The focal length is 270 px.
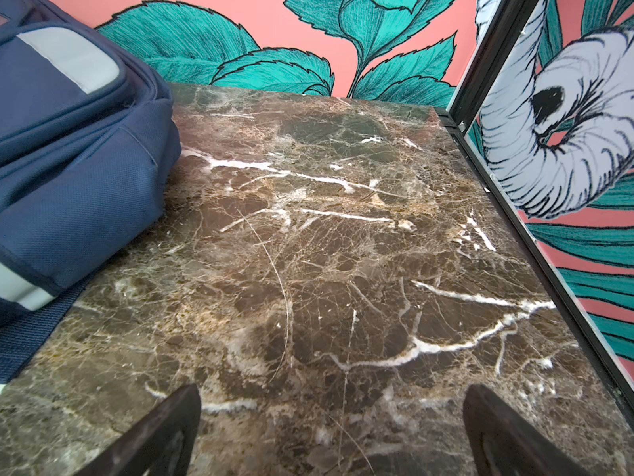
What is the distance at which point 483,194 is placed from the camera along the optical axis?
0.279 meters

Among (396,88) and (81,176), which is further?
(396,88)

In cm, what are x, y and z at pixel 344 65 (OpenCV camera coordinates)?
(4.0, -22.9, 38.4)

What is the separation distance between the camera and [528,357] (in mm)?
176

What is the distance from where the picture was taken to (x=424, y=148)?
0.320 m

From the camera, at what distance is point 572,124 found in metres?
0.273

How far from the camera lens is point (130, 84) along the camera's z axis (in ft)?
0.656

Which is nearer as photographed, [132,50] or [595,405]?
[595,405]

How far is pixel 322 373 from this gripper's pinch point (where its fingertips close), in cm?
7.1

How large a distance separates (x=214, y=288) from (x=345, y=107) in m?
0.281

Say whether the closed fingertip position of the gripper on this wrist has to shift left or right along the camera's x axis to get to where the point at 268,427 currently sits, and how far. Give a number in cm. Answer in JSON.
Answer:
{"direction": "left", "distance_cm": 2.9}

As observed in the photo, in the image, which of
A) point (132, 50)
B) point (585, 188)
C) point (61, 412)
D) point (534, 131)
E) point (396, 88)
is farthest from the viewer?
point (396, 88)

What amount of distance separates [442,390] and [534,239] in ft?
0.839

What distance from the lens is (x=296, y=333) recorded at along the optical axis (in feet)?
0.567

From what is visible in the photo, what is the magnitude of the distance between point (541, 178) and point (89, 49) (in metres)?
0.453

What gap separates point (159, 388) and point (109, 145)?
139mm

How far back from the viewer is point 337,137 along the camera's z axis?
0.313 meters

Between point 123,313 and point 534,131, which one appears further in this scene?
point 534,131

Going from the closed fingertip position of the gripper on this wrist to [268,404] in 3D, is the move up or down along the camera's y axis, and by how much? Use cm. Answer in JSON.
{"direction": "down", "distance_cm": 3.3}

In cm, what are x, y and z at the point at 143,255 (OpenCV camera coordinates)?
(-12.3, 1.2, 19.6)

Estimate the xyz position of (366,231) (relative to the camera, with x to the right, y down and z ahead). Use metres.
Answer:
(0.044, -0.005, 0.232)

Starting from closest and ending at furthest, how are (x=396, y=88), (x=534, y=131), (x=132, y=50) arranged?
(x=534, y=131)
(x=132, y=50)
(x=396, y=88)

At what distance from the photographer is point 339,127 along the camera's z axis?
0.326 m

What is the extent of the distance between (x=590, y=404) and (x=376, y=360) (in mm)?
143

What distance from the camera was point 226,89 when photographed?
1.151ft

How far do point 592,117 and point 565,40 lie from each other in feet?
0.307

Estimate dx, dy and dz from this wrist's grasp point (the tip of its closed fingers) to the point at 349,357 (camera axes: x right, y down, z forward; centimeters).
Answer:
(1.7, 1.8, 7.3)
